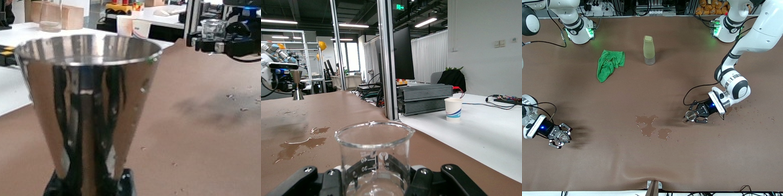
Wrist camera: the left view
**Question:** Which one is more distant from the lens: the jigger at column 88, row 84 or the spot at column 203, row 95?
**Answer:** the spot at column 203, row 95

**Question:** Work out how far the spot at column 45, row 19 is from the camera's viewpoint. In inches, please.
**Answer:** 60.9 in

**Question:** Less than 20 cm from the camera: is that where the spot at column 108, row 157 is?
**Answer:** yes

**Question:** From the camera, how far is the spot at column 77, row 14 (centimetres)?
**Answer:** 160.7 cm

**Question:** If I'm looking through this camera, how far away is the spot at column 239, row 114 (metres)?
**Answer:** 0.769 m

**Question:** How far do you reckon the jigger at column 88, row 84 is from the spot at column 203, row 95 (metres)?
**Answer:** 0.778 m

